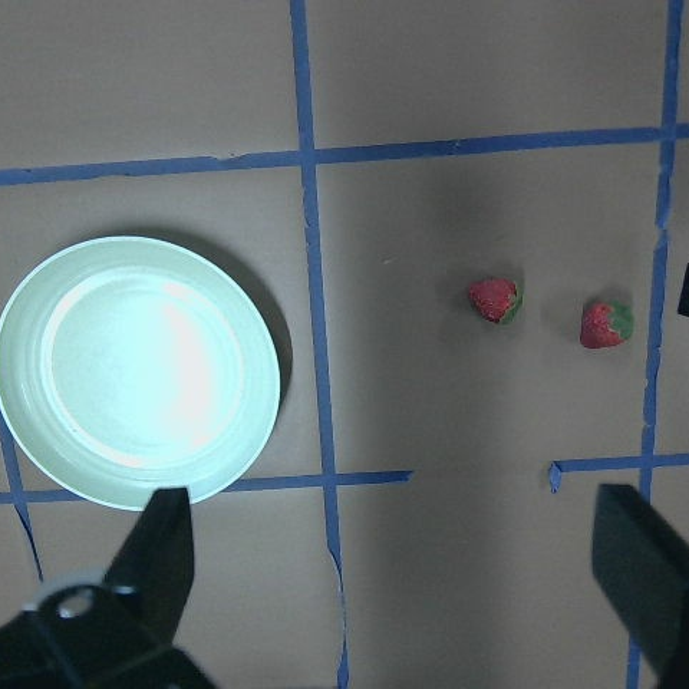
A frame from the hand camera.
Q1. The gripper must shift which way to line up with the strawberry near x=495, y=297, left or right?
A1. That's right.

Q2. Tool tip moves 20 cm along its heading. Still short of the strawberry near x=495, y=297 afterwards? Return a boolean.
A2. True

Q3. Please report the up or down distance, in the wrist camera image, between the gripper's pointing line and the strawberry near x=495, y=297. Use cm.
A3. Looks like 0.8 cm up.

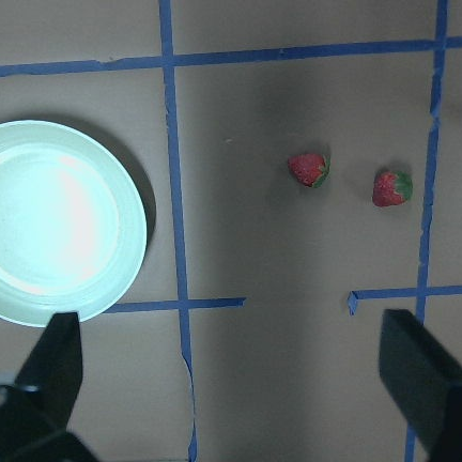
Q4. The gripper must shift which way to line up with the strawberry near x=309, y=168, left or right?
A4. That's right.

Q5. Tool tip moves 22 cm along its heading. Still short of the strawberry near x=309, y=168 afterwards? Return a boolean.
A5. True

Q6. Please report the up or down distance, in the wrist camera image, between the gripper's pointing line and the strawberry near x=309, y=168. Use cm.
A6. Looks like 1.1 cm up.

